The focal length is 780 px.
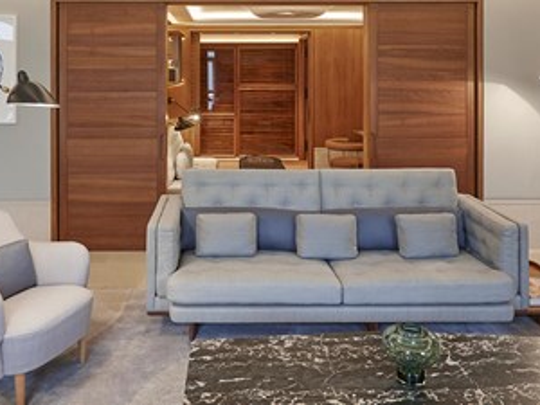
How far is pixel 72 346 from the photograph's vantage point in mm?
3881

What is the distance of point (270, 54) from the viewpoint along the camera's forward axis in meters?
12.8

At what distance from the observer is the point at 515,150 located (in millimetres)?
7098

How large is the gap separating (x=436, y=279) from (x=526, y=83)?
3.33 m

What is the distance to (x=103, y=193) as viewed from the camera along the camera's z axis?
22.4ft

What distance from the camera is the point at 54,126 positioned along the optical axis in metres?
6.70

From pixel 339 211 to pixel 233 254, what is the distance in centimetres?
80

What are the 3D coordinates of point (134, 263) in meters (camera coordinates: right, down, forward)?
(-1.12, 0.51, 6.39)

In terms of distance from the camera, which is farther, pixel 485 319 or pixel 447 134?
pixel 447 134

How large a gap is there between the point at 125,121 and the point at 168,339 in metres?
2.98

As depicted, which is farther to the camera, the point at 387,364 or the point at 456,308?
the point at 456,308

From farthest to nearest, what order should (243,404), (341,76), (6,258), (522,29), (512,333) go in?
(341,76) → (522,29) → (512,333) → (6,258) → (243,404)

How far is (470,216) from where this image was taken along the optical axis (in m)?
5.02

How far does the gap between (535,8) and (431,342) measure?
503cm

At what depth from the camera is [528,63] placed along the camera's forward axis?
23.1 feet

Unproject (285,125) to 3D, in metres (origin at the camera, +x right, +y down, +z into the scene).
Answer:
(0.24, -1.24, 12.72)

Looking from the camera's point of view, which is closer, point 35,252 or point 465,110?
point 35,252

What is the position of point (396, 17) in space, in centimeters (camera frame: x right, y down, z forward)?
(108, -160, 697)

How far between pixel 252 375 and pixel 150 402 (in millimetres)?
777

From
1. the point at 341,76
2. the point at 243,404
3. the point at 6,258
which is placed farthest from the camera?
the point at 341,76

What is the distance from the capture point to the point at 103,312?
4.84 meters

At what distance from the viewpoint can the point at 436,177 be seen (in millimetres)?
5259

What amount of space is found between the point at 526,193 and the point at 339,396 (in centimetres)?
498
